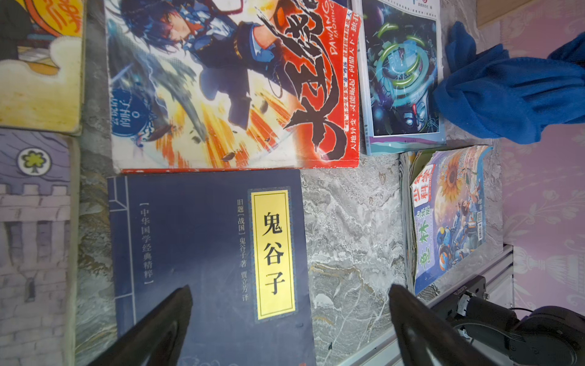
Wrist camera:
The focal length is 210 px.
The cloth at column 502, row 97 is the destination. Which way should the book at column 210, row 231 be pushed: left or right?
Right.
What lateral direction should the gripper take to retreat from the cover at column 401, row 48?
Left.
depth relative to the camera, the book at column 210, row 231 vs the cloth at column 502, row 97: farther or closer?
Closer.
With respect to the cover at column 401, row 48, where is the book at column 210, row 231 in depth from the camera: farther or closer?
Closer.
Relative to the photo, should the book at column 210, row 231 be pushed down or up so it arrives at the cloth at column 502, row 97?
Up.
